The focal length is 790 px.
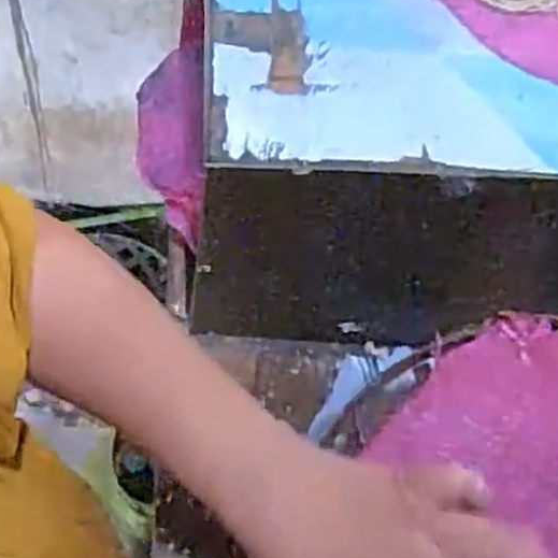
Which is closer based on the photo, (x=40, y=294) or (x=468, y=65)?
(x=40, y=294)

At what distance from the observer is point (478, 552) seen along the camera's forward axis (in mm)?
359

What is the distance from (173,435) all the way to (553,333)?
0.818 feet

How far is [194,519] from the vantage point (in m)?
0.618

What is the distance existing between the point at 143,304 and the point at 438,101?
28.3 centimetres

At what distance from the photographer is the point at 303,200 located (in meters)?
0.596

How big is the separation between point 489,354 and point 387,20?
0.891 ft

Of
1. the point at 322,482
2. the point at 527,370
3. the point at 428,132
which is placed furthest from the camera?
the point at 428,132

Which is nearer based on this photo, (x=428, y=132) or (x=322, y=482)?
(x=322, y=482)

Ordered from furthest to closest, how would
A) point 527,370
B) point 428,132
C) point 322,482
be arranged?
point 428,132
point 527,370
point 322,482

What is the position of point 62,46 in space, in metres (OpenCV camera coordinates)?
(-0.371, -0.400, 1.297)

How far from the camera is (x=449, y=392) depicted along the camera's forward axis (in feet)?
1.594

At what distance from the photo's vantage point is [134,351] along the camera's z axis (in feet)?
1.270

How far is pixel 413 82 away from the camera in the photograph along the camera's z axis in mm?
578

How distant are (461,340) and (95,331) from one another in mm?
226

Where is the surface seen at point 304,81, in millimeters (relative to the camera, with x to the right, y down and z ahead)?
(18, -143, 568)

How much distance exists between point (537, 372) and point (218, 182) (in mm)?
242

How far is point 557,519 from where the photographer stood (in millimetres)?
462

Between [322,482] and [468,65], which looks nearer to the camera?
[322,482]

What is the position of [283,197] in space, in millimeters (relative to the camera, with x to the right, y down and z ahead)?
(2, -62, 595)

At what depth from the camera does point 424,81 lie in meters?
0.580

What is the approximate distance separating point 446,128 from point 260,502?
303 mm

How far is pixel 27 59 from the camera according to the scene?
51.73 inches
